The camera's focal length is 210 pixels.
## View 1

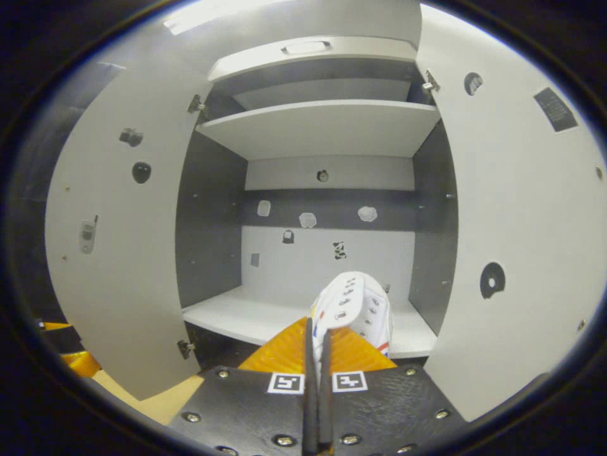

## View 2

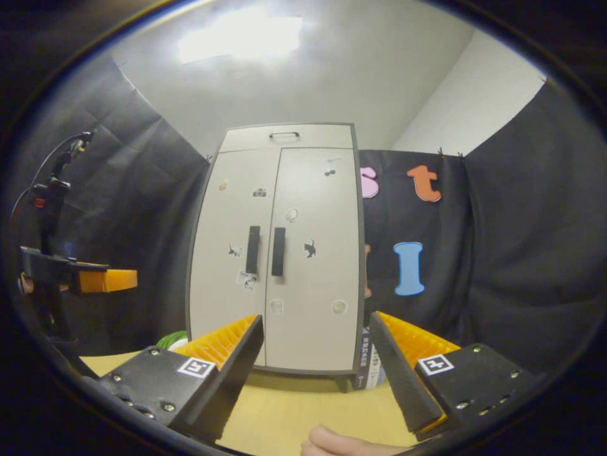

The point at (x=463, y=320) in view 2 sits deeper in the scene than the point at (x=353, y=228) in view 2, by 215mm.
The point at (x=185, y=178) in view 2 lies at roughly 1105mm from the camera.
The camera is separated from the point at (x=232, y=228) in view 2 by 582mm.
